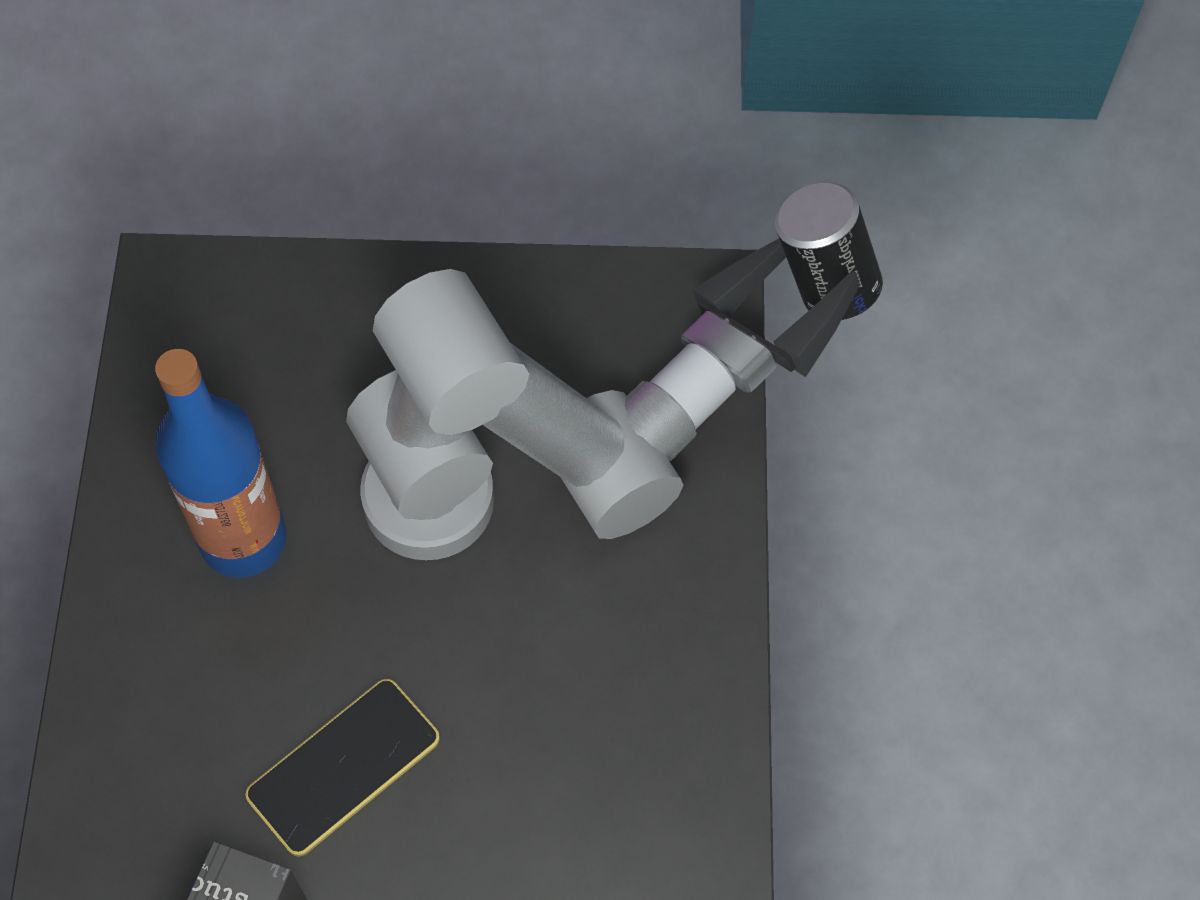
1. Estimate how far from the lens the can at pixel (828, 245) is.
5.3ft
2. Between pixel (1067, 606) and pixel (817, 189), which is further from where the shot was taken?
pixel (1067, 606)
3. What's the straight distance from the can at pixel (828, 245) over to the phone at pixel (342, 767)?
2.0ft
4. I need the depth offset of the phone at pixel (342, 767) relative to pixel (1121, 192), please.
-3.7ft
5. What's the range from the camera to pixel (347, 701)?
5.2ft
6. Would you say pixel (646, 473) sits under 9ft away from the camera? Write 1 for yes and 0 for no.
1
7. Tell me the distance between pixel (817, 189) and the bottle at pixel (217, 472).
1.9ft
